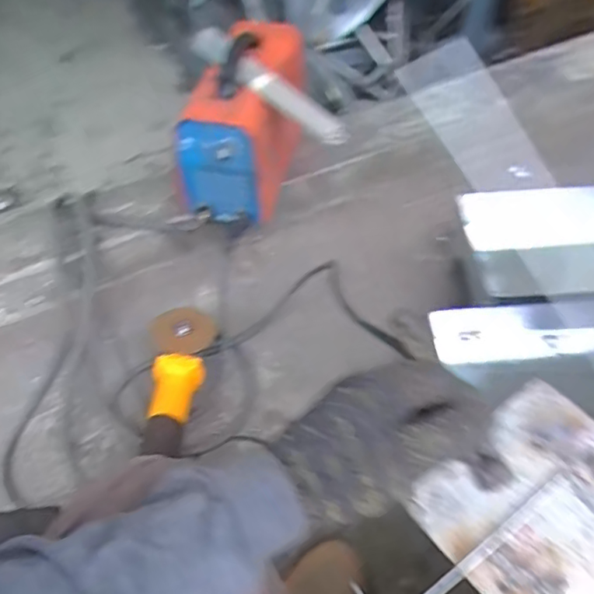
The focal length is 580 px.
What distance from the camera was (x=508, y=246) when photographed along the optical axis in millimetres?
968

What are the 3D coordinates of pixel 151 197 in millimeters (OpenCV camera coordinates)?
(-267, -183, 1060)

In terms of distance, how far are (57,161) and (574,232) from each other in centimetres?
140.6

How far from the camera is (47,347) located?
3.221 ft

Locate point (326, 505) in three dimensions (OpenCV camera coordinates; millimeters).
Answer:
(16, 111, 307)

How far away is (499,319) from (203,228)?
0.526 meters

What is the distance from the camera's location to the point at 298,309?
3.164 feet

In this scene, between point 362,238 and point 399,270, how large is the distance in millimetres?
98

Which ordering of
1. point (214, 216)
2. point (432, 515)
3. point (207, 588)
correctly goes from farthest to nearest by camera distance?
point (214, 216), point (432, 515), point (207, 588)

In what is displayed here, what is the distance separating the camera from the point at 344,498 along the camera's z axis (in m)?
0.306

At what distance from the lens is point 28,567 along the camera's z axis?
28.0 cm

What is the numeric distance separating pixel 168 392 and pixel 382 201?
0.612 metres

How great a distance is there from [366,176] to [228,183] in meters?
0.353

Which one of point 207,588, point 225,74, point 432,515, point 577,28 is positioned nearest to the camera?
point 207,588

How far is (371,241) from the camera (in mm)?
1098

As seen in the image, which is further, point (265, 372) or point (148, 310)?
point (148, 310)

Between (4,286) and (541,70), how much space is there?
1.189 metres

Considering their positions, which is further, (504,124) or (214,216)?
(504,124)

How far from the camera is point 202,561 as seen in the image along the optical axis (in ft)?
0.927

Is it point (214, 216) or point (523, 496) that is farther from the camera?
point (214, 216)

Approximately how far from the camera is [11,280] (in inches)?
38.38

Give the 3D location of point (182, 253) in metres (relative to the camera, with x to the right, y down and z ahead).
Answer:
(-0.212, -0.081, 1.066)

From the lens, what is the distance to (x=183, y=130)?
868mm
